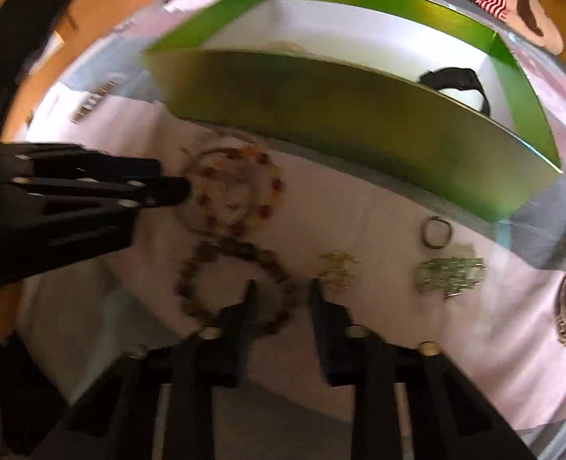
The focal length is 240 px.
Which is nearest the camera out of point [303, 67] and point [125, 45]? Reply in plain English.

Point [303, 67], by the look of it.

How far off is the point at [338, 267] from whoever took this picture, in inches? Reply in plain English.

Looks like 5.1 in.

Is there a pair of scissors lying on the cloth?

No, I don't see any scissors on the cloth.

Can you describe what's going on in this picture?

A black robotic gripper hovers over a table covered with a pale pink and grey cloth. Beaded bracelets, a small ring and other little trinkets are spread out on it. Behind them is an open green box with a white interior and a black strap-like item at its edge.

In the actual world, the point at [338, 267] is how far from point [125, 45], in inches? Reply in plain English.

Around 21.4 in, point to point.

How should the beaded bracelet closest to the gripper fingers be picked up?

Pinch it gently by the beads and lift slowly so that its string isn't strained.

